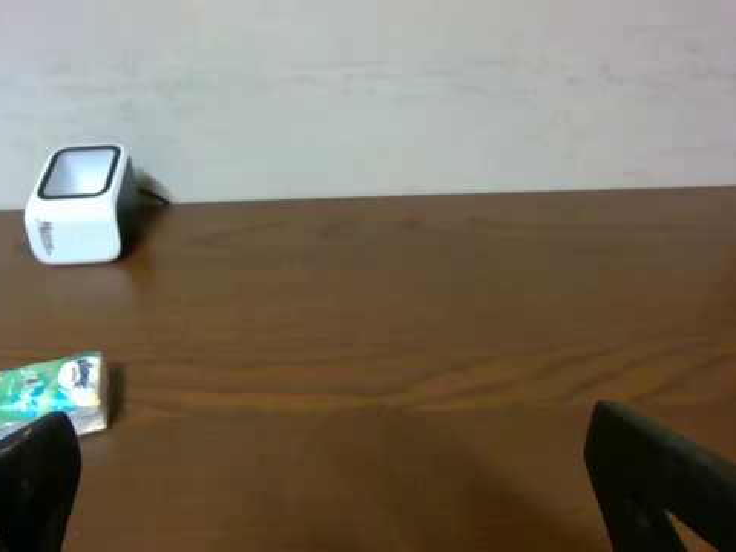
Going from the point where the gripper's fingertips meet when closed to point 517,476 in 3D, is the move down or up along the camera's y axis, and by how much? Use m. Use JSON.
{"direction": "down", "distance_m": 0.074}

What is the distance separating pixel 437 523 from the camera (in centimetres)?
25.2

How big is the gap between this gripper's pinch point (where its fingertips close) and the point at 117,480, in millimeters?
232

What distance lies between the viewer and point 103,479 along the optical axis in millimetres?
267

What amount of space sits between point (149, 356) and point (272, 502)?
0.522 ft

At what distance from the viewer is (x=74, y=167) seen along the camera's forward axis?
479 mm

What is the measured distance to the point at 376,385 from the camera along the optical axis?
1.101 ft

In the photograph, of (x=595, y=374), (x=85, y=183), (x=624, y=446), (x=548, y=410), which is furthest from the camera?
(x=85, y=183)

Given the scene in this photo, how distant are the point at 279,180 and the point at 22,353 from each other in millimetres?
333

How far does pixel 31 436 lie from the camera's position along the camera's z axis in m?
0.077

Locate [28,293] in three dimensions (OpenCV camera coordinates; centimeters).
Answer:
(-30.9, 1.6, 42.5)

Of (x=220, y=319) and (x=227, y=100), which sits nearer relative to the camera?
(x=220, y=319)

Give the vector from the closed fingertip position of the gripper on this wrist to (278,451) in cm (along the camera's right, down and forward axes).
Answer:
(-4.4, 6.8, 19.3)

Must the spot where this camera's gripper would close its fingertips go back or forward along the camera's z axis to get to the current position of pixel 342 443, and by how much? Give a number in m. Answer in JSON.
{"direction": "forward", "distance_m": 0.199}

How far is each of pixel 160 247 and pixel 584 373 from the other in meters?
0.403

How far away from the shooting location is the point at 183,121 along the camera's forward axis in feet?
1.788

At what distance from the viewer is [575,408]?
0.320m

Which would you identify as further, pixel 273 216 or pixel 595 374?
pixel 273 216

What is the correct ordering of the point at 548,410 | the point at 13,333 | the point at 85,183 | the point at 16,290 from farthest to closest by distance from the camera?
1. the point at 85,183
2. the point at 16,290
3. the point at 13,333
4. the point at 548,410

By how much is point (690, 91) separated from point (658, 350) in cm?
36.7

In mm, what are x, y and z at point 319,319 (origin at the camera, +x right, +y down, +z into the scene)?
(-39, 35, 398)

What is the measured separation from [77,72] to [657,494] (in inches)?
24.15

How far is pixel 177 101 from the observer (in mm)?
534

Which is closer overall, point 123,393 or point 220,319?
point 123,393

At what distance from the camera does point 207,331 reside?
382mm

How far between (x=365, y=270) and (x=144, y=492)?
10.37 inches

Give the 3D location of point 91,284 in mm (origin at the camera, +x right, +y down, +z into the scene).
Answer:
(-258, 8, 441)
